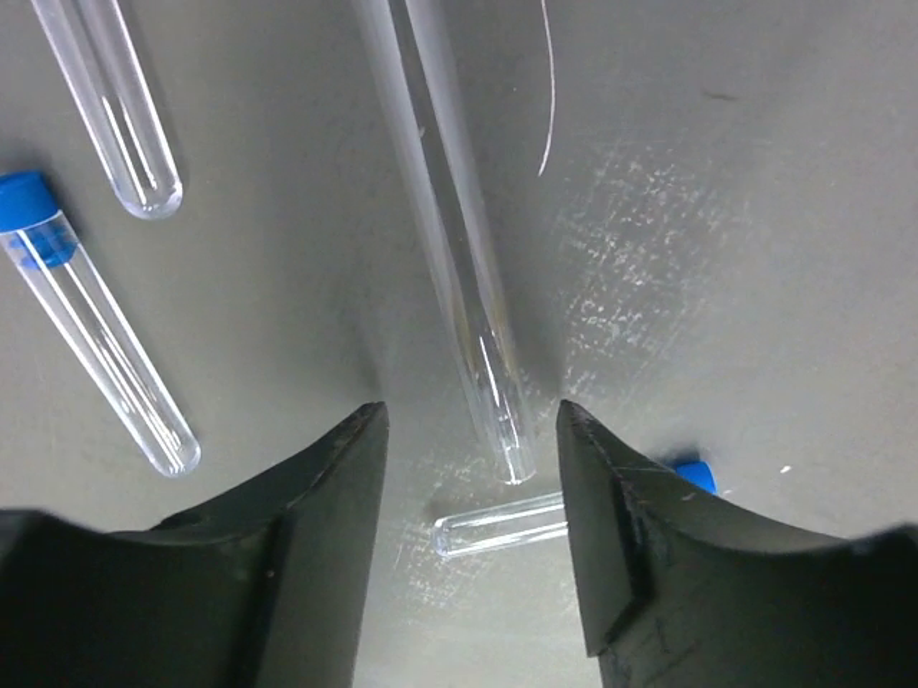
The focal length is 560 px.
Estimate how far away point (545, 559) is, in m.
0.194
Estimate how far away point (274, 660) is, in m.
0.072
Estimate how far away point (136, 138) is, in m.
0.113
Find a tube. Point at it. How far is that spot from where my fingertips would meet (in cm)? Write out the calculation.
Where the fingertips would meet: at (470, 417), depth ≈ 14.9 cm
Tube: at (88, 35), depth ≈ 10.3 cm
Forward = object depth - fingertip depth = 10.3 - 14.9 = -4.6 cm
Right of the fingertips ≈ -7.1 cm
Down from the fingertips ≈ -7.7 cm
Straight-line distance = √(forward² + right² + down²) = √((-4.6)² + (-7.1)² + (-7.7)²) = 11.4 cm
